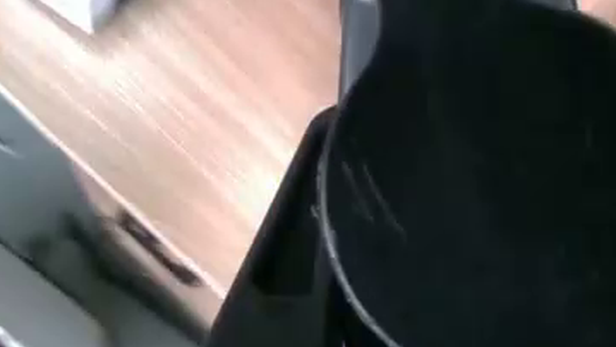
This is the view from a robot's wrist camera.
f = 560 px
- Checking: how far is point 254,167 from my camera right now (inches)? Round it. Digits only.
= 21
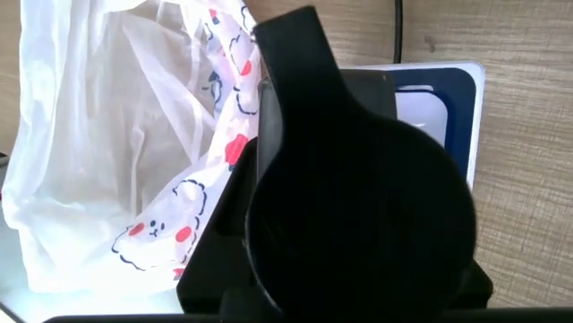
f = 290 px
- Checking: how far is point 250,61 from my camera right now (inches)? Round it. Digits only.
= 8
